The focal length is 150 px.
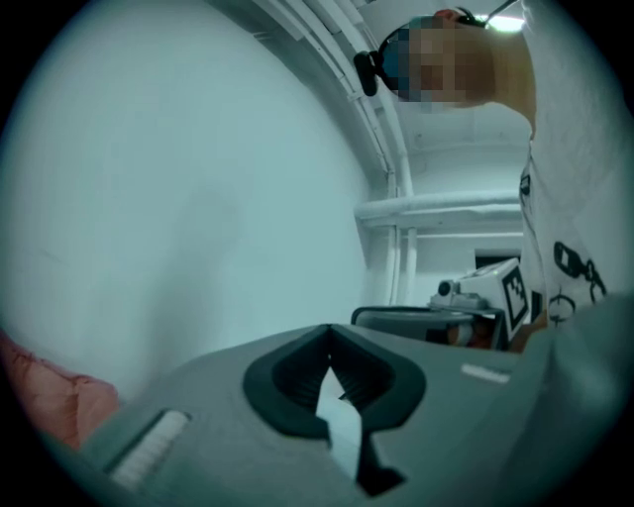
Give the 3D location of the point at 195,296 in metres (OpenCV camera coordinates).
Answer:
(-0.451, 0.157, 0.426)

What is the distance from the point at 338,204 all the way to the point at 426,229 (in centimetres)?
109.2

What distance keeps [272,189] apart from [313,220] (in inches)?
13.13

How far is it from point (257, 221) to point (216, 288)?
0.332m

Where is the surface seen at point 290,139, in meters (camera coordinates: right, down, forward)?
(-0.190, -0.693, 0.766)

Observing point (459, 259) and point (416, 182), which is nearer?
point (459, 259)

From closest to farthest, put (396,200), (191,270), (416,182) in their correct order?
(191,270) < (396,200) < (416,182)

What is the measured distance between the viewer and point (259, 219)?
0.641m

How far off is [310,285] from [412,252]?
104.4cm

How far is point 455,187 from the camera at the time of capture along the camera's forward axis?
1173 millimetres

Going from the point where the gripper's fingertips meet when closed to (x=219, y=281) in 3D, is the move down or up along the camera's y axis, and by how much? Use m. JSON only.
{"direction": "down", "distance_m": 0.058}

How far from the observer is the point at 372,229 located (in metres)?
1.759

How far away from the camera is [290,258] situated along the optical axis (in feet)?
2.600

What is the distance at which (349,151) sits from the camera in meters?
1.374

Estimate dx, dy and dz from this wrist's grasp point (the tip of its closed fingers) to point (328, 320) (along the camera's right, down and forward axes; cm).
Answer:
(4.0, 46.2, 96.2)

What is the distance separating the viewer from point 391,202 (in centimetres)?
122.7

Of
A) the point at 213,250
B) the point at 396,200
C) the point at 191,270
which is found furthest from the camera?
the point at 396,200

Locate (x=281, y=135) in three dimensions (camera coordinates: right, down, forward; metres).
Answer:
(-0.232, -0.682, 0.713)

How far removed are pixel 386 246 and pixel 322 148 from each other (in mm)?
1286

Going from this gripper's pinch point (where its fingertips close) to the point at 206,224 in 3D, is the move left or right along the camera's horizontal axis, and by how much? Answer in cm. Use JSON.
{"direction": "left", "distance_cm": 43.3}

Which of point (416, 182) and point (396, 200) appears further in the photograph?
point (416, 182)

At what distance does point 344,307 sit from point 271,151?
50.03 inches

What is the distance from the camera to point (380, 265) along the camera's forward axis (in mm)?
1685

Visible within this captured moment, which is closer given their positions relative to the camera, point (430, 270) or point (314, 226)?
point (314, 226)

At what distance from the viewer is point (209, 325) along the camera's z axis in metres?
0.454

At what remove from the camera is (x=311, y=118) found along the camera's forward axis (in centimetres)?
90.7

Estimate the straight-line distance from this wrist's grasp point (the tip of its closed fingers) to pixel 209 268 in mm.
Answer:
557
